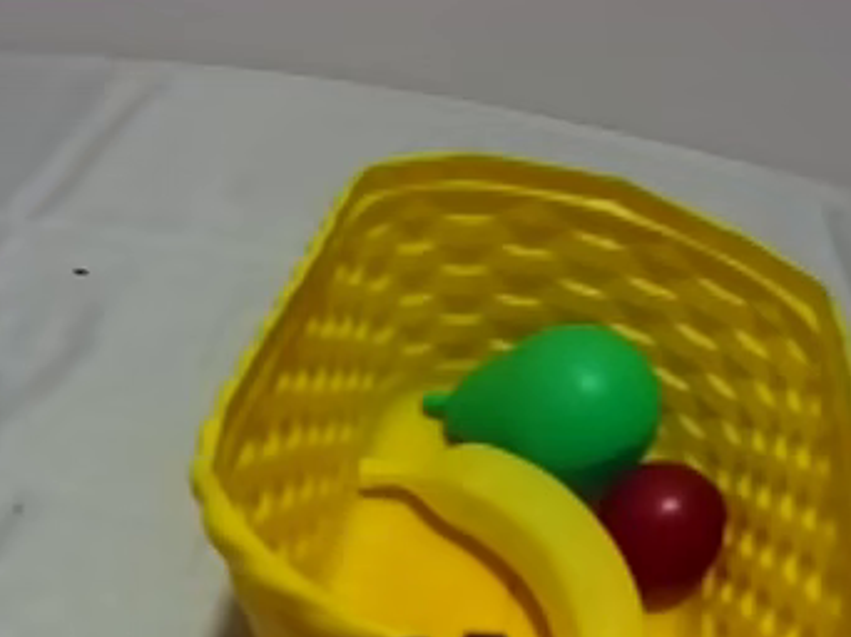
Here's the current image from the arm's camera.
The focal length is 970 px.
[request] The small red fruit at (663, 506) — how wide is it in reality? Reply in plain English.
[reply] Looks like 0.04 m.
